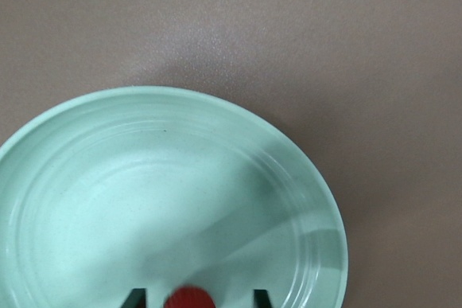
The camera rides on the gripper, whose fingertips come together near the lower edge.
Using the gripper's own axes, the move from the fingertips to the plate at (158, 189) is 22 mm left, 61 mm up and 7 mm forward.
